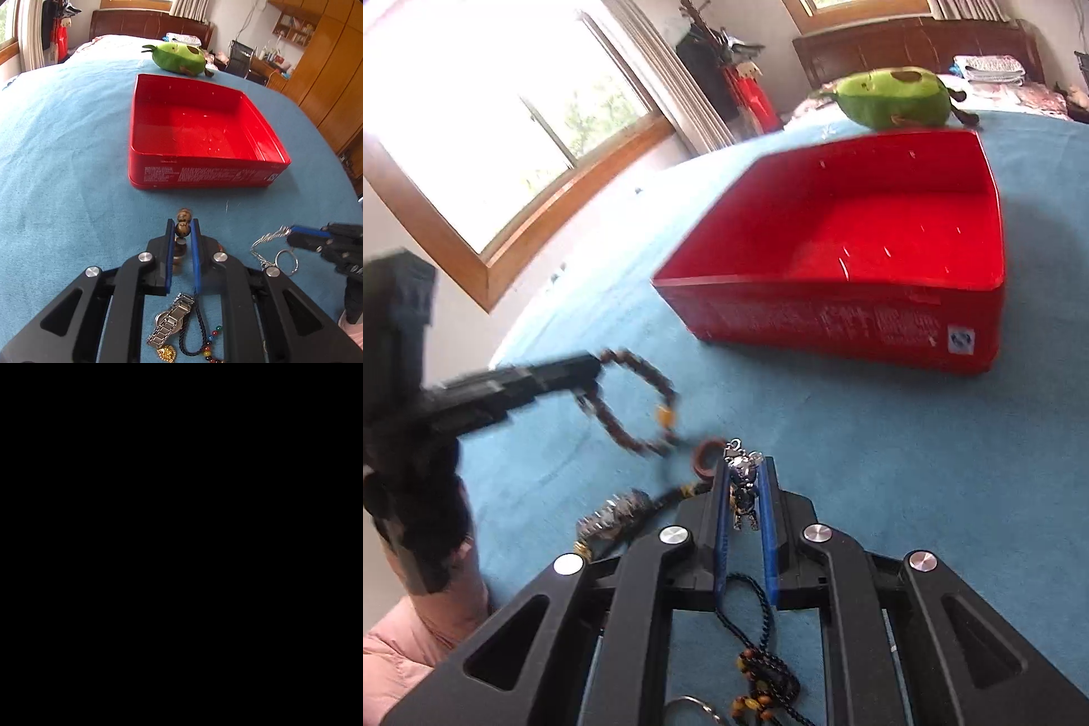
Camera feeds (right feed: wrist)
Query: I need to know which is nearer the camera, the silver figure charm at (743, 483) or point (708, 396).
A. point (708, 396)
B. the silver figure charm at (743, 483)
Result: B.
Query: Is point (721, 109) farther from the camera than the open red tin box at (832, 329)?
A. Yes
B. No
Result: A.
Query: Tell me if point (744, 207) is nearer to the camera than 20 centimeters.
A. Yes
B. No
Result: B.
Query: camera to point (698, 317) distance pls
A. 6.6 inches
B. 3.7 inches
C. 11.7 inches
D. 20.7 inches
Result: C.
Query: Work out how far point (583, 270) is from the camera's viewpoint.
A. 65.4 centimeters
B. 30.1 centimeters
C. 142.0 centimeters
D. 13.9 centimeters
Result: A.
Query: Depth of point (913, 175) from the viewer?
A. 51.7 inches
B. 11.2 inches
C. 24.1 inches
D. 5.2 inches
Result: B.
